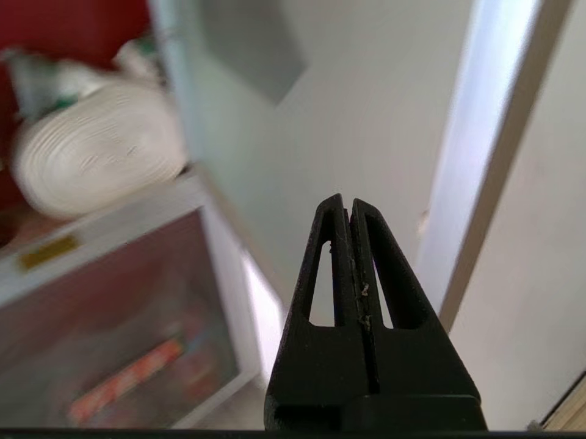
### Compare the depth of the open door at <573, 195> and the cabinet at <43, 274>; which is closer to the camera?
The open door.

### I want to know how far the open door at <573, 195> is from the cabinet at <43, 274>. Use mm.
762 mm.

### Check which of point <183, 269> and point <36, 255> is farther from the camera.
Point <183, 269>.

